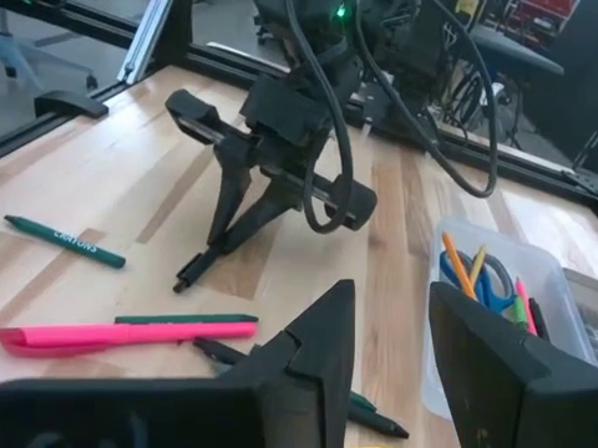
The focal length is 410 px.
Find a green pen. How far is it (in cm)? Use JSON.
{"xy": [25, 225], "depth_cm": 27.9}
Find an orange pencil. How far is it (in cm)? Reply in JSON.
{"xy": [451, 250], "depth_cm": 38.0}
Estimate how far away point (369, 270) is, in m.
0.369
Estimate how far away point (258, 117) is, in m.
0.290
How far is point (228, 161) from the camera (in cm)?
30.8
